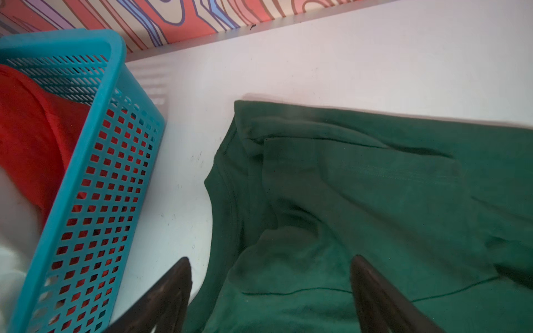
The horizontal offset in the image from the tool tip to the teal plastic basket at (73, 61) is 22 cm left.
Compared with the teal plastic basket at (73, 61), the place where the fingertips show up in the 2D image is lower.
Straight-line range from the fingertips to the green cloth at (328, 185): 12 cm.
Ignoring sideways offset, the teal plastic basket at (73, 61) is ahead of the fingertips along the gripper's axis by 18 cm.
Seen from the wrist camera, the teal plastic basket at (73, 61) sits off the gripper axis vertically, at 9 cm up.
